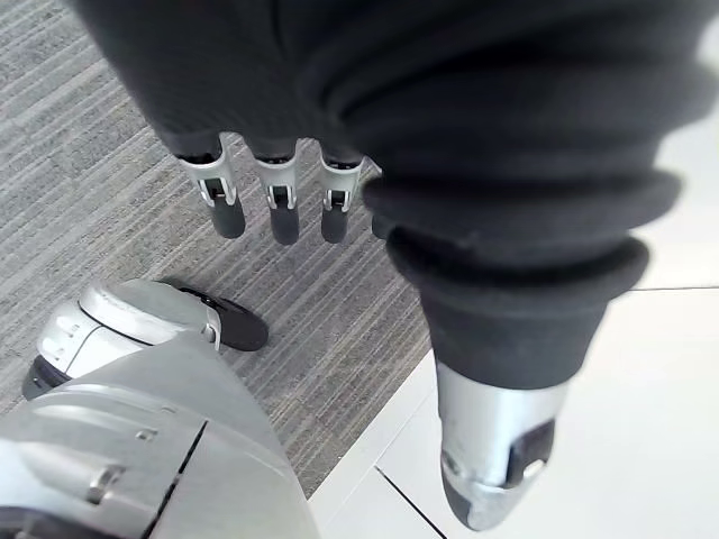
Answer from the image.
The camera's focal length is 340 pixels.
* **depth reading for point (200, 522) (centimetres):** 8.3
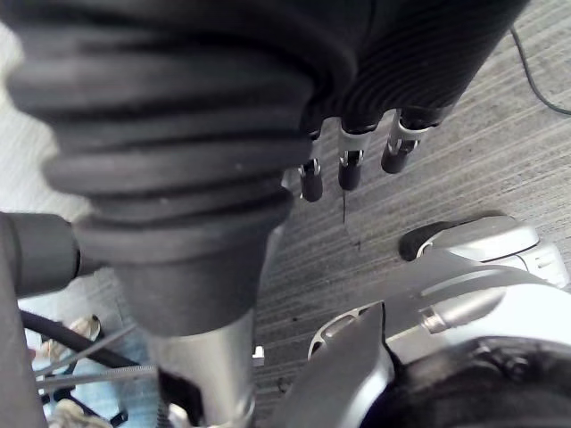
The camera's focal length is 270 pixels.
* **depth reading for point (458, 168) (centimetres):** 51.2
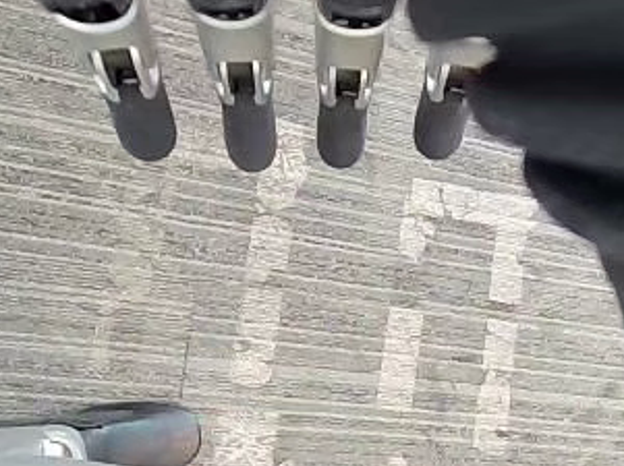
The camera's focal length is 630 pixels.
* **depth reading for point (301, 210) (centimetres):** 69.5
